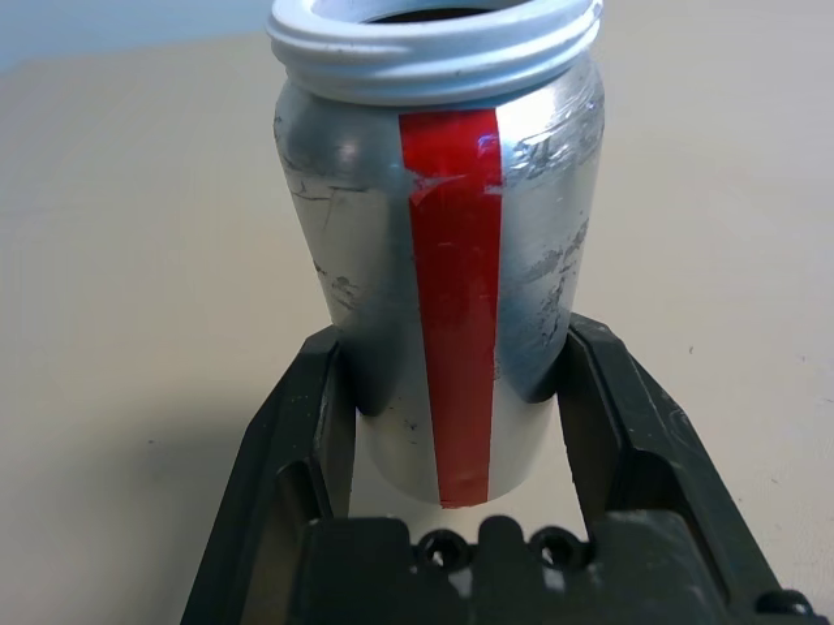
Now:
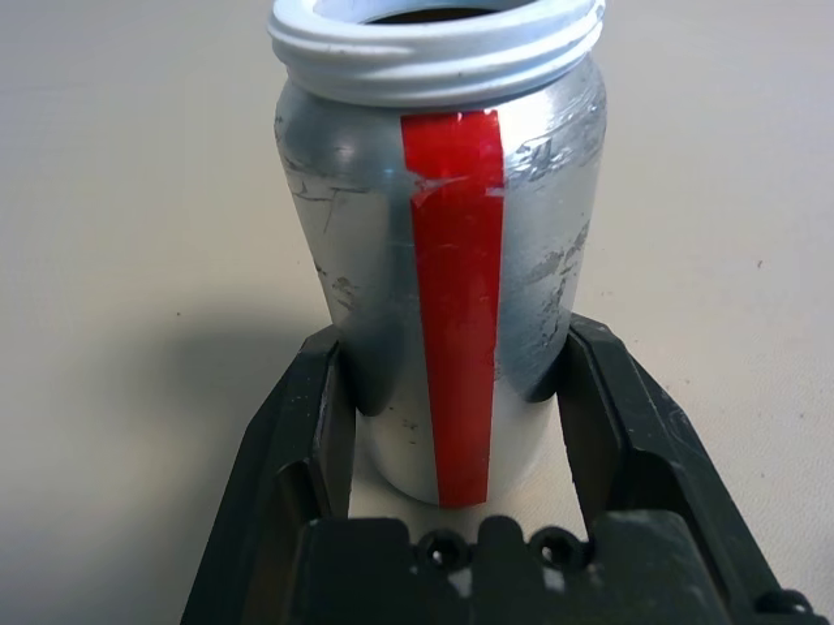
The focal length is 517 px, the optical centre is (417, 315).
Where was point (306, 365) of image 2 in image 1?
on the gripper
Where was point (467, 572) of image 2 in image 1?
on the gripper
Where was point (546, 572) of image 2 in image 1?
on the gripper
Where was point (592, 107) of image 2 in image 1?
on the gripper
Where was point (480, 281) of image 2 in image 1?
moved
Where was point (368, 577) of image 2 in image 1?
on the gripper
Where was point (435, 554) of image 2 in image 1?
on the gripper
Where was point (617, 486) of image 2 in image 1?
on the gripper
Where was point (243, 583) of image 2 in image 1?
on the gripper
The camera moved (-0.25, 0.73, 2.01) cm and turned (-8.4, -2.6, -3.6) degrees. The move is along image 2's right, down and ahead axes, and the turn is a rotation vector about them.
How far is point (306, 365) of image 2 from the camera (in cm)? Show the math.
In image 1: it moves with the camera, so can't triangulate
Depth: about 9.8 cm
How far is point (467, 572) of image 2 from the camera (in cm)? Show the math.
In image 1: it moves with the camera, so can't triangulate
Depth: about 5.8 cm
